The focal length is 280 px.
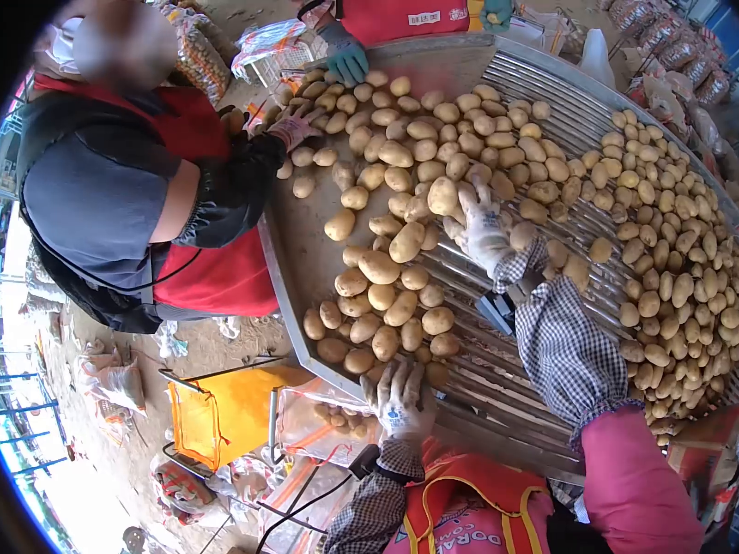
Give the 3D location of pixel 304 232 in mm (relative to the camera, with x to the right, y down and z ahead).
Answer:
(-139, -93, 583)

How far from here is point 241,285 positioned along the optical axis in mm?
607

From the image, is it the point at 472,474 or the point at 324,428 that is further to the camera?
the point at 324,428

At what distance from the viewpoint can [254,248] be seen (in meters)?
0.64

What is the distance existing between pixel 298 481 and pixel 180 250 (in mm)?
853

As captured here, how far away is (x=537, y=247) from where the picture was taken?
338 mm

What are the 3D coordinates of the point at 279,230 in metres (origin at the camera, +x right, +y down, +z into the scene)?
(-0.195, -0.100, 0.585)

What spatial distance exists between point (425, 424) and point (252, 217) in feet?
1.40

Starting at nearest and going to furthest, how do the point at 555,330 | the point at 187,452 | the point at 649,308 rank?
the point at 555,330 < the point at 649,308 < the point at 187,452

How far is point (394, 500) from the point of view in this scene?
1.071ft

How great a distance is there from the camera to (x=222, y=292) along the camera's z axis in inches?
21.63

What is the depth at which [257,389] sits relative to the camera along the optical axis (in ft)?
3.38

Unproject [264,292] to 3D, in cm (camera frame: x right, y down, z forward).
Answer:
(-27.4, 4.0, 70.1)

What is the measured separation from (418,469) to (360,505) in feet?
0.37

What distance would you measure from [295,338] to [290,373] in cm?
69.4

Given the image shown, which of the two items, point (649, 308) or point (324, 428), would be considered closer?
point (649, 308)

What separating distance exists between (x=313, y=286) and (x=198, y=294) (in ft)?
0.80

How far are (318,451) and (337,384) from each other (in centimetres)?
31.3

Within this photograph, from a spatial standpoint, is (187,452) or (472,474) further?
(187,452)

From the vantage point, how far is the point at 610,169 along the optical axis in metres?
0.43

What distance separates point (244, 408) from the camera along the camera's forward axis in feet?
3.27

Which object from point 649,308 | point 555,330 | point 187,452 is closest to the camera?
point 555,330

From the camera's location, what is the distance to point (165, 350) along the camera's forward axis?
1474mm
